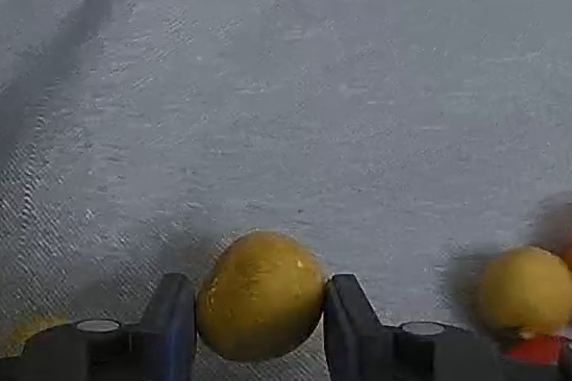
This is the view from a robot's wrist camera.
From the camera's angle, does the small round speckled tan-yellow fruit seen at (258, 300) head right if it's pushed away from the yellow fruit seen at (530, 295)?
No.
If a scanner read the photo column by column starting from the left, which would it reach first: the small round speckled tan-yellow fruit seen at (258, 300) or the yellow fruit seen at (530, 295)?
The small round speckled tan-yellow fruit.
